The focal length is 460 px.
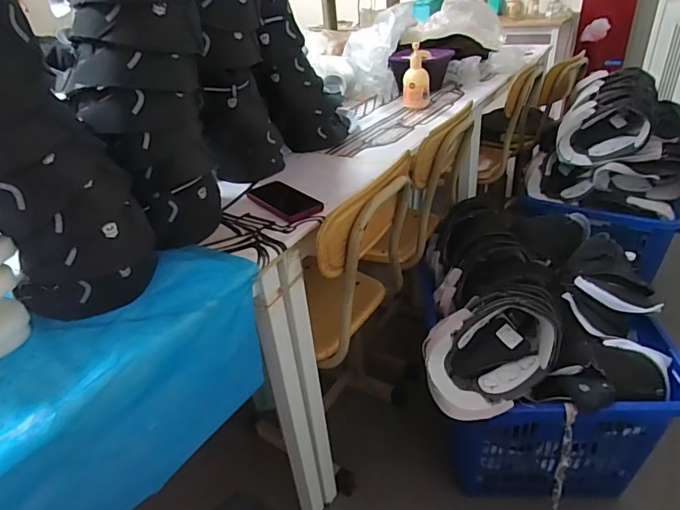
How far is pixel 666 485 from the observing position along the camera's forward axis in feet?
3.44

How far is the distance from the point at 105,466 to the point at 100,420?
7.9 centimetres

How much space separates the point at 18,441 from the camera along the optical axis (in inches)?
17.87

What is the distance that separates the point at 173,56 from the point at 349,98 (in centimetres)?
94.3

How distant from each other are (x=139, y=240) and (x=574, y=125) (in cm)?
129.7

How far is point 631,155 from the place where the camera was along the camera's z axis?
1.35 metres

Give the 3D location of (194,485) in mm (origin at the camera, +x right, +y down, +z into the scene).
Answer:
(-329, 520, 1045)

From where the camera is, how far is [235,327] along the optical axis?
2.209 ft

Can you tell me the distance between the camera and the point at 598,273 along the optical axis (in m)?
1.05

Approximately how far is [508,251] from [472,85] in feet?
2.11

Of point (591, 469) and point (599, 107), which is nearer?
point (591, 469)

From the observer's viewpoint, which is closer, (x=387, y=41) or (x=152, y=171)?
(x=152, y=171)

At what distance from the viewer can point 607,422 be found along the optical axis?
895mm

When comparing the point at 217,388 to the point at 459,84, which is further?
the point at 459,84

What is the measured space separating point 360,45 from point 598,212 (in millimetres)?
909

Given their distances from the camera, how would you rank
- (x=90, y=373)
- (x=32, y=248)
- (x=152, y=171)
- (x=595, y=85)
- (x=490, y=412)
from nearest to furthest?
(x=90, y=373) → (x=32, y=248) → (x=152, y=171) → (x=490, y=412) → (x=595, y=85)

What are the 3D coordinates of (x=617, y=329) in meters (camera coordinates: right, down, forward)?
(0.591, 0.158, 0.986)

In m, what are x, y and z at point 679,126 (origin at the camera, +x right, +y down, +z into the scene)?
(1.063, -0.402, 1.451)

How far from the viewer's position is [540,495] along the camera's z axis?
101.6cm

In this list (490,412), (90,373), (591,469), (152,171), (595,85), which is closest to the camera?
(90,373)

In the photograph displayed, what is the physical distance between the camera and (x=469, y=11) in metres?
1.87

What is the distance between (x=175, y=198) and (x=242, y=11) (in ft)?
1.04

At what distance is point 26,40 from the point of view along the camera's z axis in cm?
47.3
